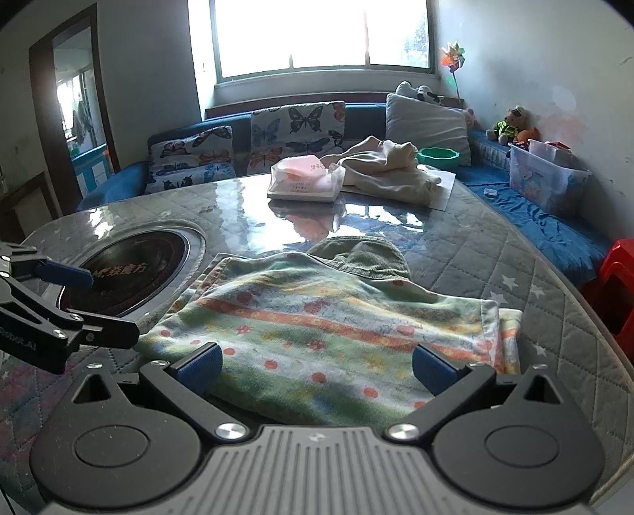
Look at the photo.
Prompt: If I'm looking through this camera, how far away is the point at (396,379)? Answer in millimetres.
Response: I'd say 192 millimetres.

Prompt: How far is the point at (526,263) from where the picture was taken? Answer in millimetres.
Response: Approximately 317 millimetres.

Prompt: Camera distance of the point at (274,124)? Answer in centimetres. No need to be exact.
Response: 170 centimetres or so.

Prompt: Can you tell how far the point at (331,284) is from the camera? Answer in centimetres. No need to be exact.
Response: Maybe 27 centimetres.

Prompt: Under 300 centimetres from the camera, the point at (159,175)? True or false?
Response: True

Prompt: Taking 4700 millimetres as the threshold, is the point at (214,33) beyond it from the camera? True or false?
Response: False

